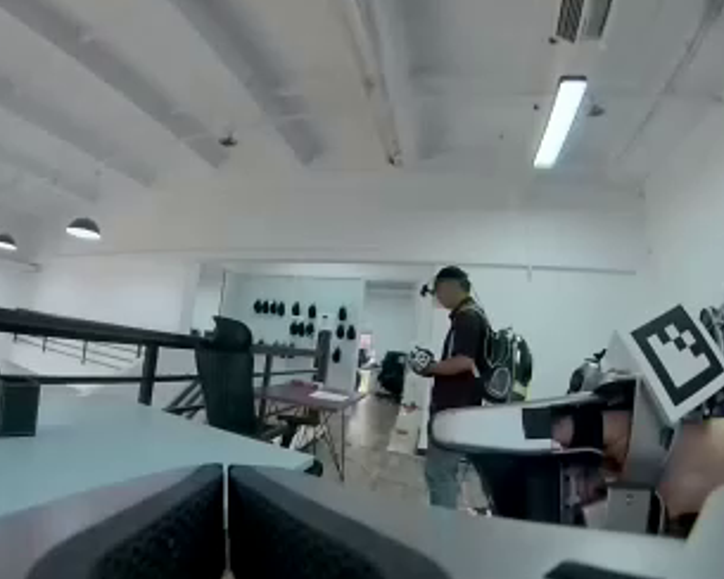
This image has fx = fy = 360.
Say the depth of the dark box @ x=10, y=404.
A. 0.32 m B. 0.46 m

B.

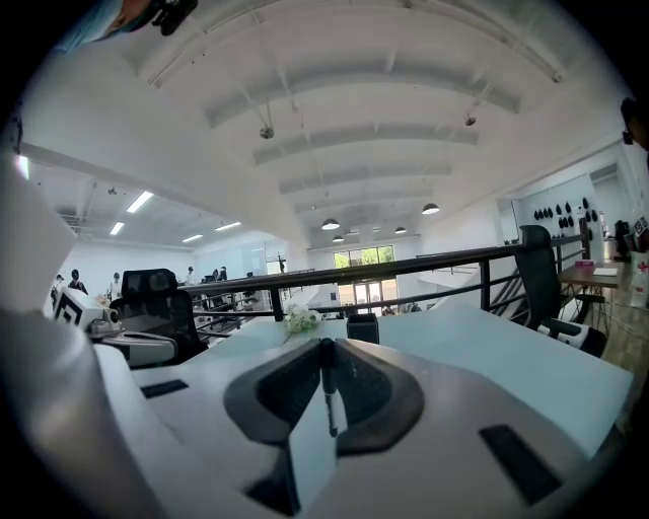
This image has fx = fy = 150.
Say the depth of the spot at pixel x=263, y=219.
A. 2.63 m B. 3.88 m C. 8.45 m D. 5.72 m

B.

